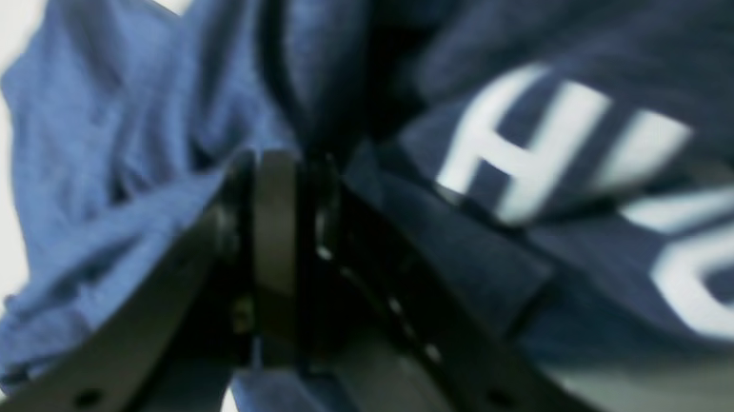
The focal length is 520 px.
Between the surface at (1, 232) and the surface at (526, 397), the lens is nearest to the surface at (526, 397).
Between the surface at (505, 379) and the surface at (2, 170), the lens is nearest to the surface at (505, 379).
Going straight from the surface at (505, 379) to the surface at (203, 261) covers 48 mm.
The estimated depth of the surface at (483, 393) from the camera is 62 mm.
